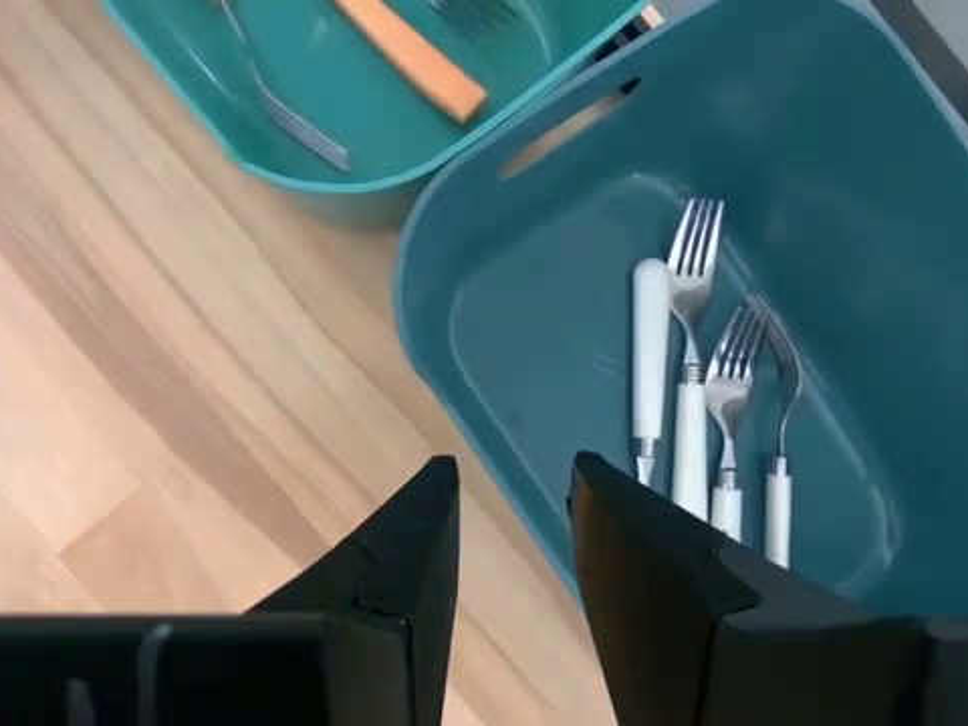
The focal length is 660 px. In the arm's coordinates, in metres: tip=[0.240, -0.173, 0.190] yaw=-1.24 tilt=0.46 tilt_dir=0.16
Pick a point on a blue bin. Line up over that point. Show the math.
Blue bin: at (948, 240)
Spot straight below the gripper: (445, 446)
Offset right in the picture: about 0.168 m
Offset up in the picture: about 0.074 m
Picture right, in the arm's axes = (cos(yaw), sin(yaw)) = (cos(-1.24), sin(-1.24)) = (0.325, -0.946)
Picture up, in the arm's axes = (-sin(yaw), cos(yaw)) = (0.946, 0.325)
Move = offset right * picture right + offset up * picture up = 0.168 * (0.325, -0.946) + 0.074 * (0.946, 0.325) = (0.125, -0.135) m
Target = tip + move = (0.240, -0.173) + (0.125, -0.135) = (0.365, -0.308) m
Distance to move = sqrt(0.125^2 + (-0.135)^2) = 0.184 m
Already lined up (within 0.02 m)? 0.184 >= 0.02, so no
